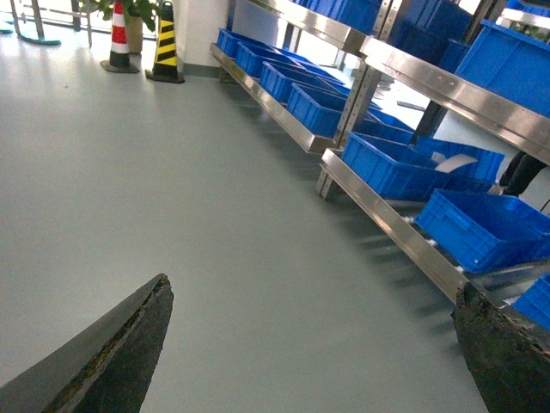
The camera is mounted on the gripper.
Point to a stainless-steel rack. Answer NOT_FOUND if you can't see it. Answer: (412, 83)
Depth to the point at (345, 188), please. Report lengths in metres. Answer: 1.69 m
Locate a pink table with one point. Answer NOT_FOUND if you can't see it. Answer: NOT_FOUND
I wonder if the point at (528, 50) is further away from the camera than the point at (442, 33). Answer yes or no. Answer: No
